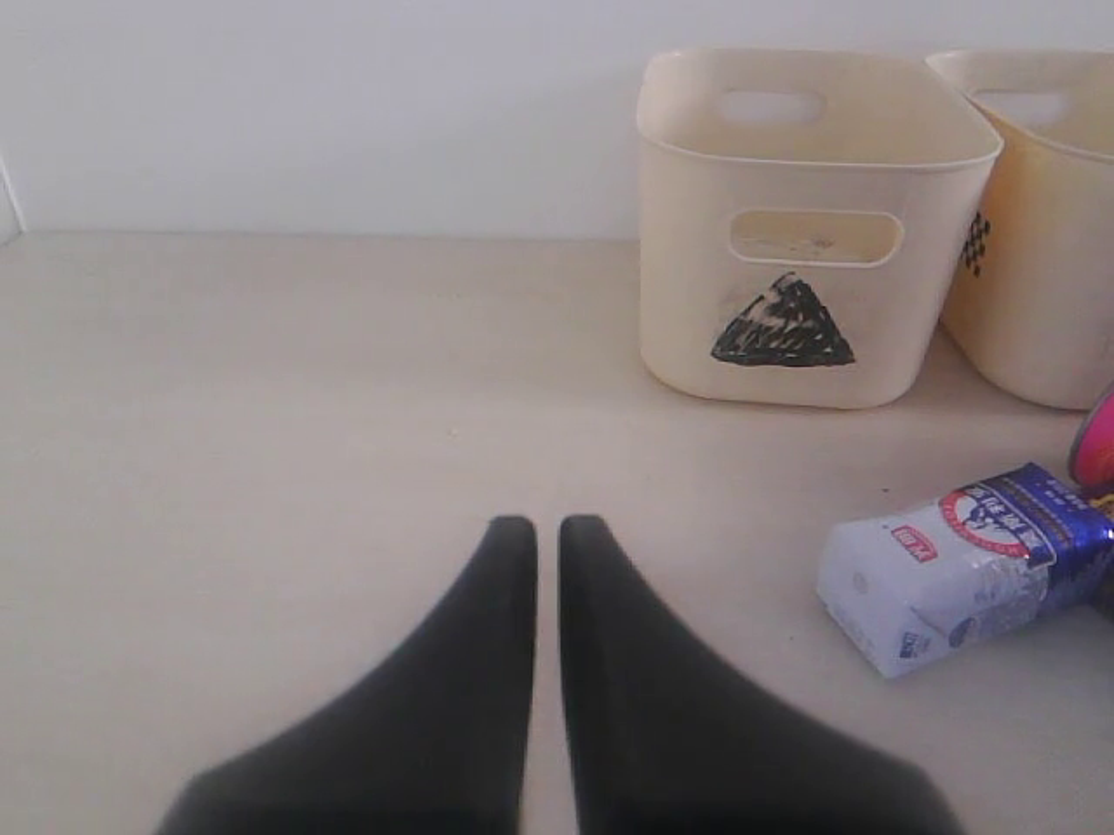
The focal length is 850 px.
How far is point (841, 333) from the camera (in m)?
0.455
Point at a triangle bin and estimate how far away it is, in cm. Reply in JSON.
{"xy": [810, 228], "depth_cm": 52.1}
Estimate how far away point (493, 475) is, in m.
0.440
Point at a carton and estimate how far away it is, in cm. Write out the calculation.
Location: (966, 564)
Opposite edges: (831, 617), (1100, 506)
Apparent size = √((1100 − 831)² + (617 − 506)²) = 291 px
True size ≈ 11.5 cm
Distance from the camera = focal length × true size ÷ apparent size = 850 × 11.5 ÷ 291 = 33.6 cm
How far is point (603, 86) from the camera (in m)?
0.622
